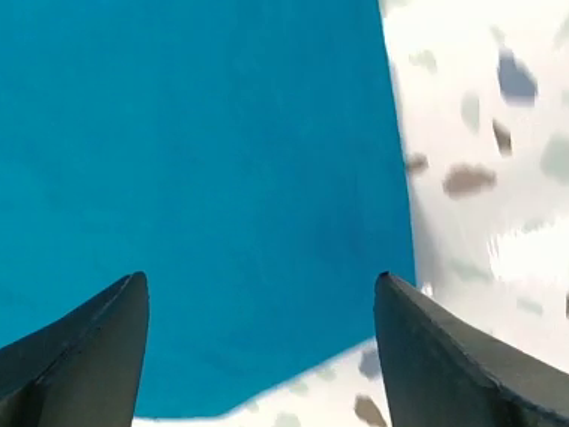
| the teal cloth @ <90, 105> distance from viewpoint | 11 in |
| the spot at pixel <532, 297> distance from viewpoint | 10 in |
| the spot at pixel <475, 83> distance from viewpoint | 9 in |
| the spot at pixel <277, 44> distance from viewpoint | 10 in |
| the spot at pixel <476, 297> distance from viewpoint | 10 in |
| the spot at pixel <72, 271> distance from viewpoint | 12 in |
